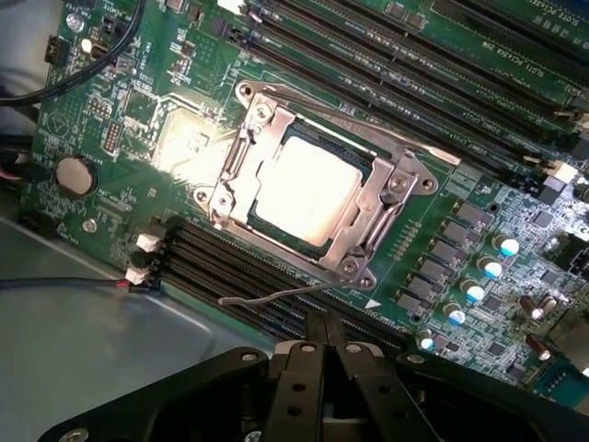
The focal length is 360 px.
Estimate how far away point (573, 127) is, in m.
0.142
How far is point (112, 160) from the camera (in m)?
0.187
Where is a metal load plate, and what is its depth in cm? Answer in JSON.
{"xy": [368, 212], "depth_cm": 16.6}
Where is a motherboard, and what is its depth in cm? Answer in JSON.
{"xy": [184, 147], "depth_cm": 17.9}
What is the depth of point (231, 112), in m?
0.171
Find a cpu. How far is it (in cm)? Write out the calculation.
Position in the image: (304, 193)
Endpoints: (285, 231), (330, 153)
Span in the image = √((330 - 285)² + (231 - 153)²) = 90 px
Actual span ≈ 4.2 cm
Depth = focal length × actual span / span in the image = 360 × 4.2 / 90 = 16.8 cm
